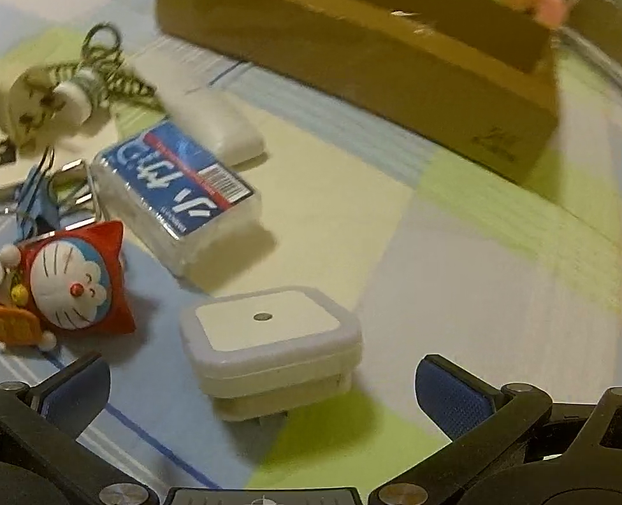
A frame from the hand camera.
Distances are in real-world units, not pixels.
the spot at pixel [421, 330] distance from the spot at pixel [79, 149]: 23.3 centimeters
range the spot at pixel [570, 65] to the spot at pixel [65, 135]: 58.0 centimeters
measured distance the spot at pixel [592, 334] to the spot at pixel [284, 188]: 21.8 centimeters
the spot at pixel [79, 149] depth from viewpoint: 27.4 centimeters
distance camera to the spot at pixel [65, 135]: 27.8 centimeters
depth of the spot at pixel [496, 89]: 29.1 centimeters
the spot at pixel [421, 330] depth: 24.3 centimeters
